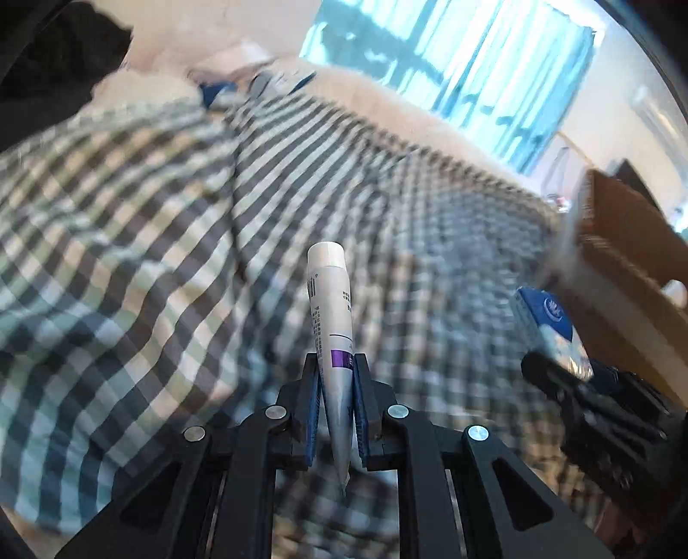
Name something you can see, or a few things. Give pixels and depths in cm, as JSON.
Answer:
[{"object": "white tube", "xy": [330, 301], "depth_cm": 10.7}, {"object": "checked cloth", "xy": [172, 258], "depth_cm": 10.2}]

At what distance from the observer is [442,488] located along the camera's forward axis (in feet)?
0.154

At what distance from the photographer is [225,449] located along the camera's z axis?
64mm

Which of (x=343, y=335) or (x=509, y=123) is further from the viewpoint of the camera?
(x=509, y=123)

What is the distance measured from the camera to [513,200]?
12.14 inches

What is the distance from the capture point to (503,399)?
0.156 m

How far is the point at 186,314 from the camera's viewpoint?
0.095 meters

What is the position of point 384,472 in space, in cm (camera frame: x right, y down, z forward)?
(2.6, 9.1, 11.2)

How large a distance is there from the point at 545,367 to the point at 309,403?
0.125 m

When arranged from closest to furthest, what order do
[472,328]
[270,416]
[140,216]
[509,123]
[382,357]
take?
[270,416] → [140,216] → [382,357] → [472,328] → [509,123]

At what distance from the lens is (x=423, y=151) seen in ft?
1.104

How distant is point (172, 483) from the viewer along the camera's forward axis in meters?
0.049

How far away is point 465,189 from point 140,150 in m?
0.378

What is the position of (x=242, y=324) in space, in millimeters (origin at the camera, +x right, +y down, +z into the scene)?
(-50, 16, 140)

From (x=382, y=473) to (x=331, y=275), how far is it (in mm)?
103

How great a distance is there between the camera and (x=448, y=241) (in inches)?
10.20

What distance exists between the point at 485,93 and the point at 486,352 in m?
2.277

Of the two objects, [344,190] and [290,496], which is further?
[344,190]
